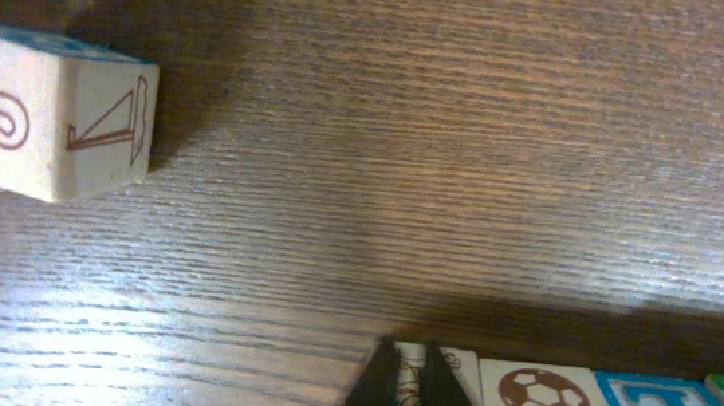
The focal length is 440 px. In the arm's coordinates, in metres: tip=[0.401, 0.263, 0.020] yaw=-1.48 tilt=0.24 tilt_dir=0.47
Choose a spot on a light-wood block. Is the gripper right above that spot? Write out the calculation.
Light-wood block: pixel (69, 93)
Spot straight below the gripper: (414, 308)
Gap right in the image ≈ -0.067 m
Gap up in the image ≈ 0.056 m
Image right, in the arm's axes = (cos(yaw), sin(yaw)) = (cos(-1.48), sin(-1.48)) = (0.091, -0.996)
Image up, in the arm's axes = (-sin(yaw), cos(yaw)) = (0.996, 0.091)
Move = gap right · image right + gap up · image up = -0.067 · (0.091, -0.996) + 0.056 · (0.996, 0.091) = (0.050, 0.072) m
Goal = tip + move = (0.401, 0.263) + (0.050, 0.072) = (0.451, 0.335) m
Distance to move = √(0.050² + 0.072²) = 0.088 m
Lined up (within 0.02 m)? 0.088 ≥ 0.02, so no
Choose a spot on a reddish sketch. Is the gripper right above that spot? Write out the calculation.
Reddish sketch: pixel (3, 106)
Spot straight below the gripper: (414, 308)
Gap right in the image ≈ -0.079 m
Gap up in the image ≈ 0.053 m
Image right, in the arm's axes = (cos(yaw), sin(yaw)) = (cos(-1.48), sin(-1.48)) = (0.091, -0.996)
Image up, in the arm's axes = (-sin(yaw), cos(yaw)) = (0.996, 0.091)
Move = gap right · image right + gap up · image up = -0.079 · (0.091, -0.996) + 0.053 · (0.996, 0.091) = (0.046, 0.084) m
Goal = tip + move = (0.401, 0.263) + (0.046, 0.084) = (0.447, 0.347) m
Distance to move = √(0.046² + 0.084²) = 0.096 m
Lined up (within 0.02 m)? 0.096 ≥ 0.02, so no
